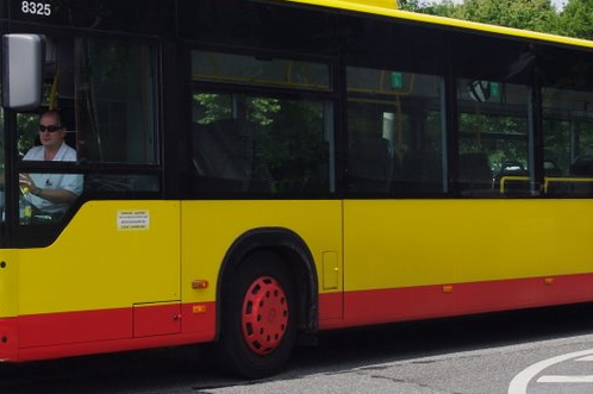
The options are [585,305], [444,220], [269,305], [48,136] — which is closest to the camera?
[48,136]

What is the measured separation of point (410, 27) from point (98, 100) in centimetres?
386

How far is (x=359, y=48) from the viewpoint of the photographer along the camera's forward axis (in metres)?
10.8

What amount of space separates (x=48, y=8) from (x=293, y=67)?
2.50 meters

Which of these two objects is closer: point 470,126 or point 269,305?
point 269,305

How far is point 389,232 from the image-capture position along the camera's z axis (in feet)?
36.0

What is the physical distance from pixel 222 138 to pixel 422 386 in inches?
95.8

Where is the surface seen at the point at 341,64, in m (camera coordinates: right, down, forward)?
(0.38, -1.12, 10.57)

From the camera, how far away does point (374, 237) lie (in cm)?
1080

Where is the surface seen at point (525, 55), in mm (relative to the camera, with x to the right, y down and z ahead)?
(2339, -1449, 12803)

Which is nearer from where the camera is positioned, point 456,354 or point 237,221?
point 237,221

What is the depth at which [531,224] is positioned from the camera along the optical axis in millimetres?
12687

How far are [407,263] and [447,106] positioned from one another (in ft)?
5.16

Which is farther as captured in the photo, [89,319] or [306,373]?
[306,373]

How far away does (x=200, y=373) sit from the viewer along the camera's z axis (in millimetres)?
10034

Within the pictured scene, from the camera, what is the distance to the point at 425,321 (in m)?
14.8

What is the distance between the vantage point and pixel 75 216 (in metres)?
8.29

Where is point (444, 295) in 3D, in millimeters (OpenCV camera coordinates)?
(1370, 914, 11611)

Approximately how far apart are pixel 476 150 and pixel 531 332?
2708 mm

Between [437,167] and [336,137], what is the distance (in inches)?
58.5

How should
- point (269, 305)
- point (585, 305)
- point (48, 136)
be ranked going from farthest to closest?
1. point (585, 305)
2. point (269, 305)
3. point (48, 136)

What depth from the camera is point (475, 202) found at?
12.0m

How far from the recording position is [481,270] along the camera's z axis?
476 inches
